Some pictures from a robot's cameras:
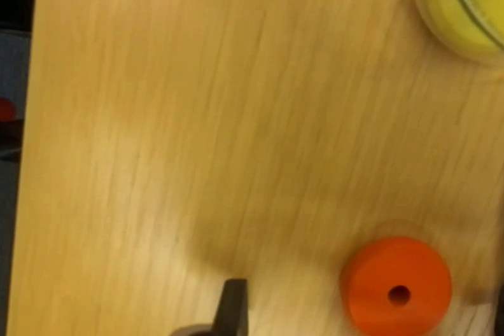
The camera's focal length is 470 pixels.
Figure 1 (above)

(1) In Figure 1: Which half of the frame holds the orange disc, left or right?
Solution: right
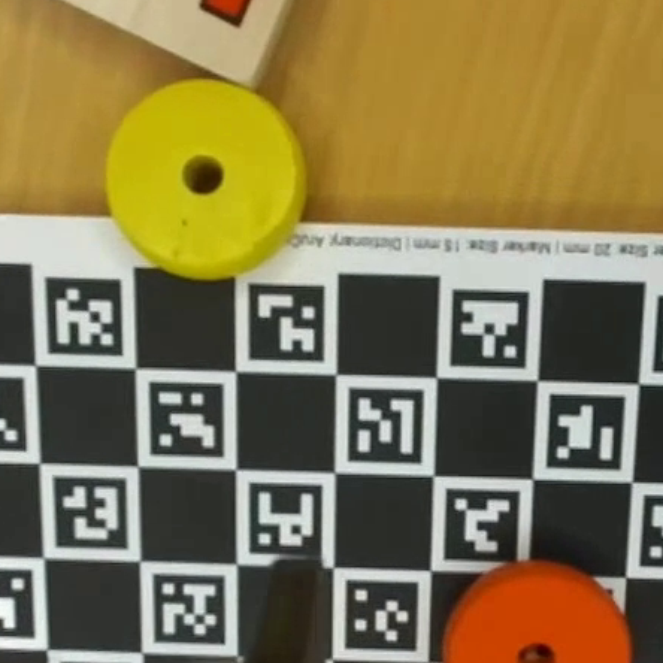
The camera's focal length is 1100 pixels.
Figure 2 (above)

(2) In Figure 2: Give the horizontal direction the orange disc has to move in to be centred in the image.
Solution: left
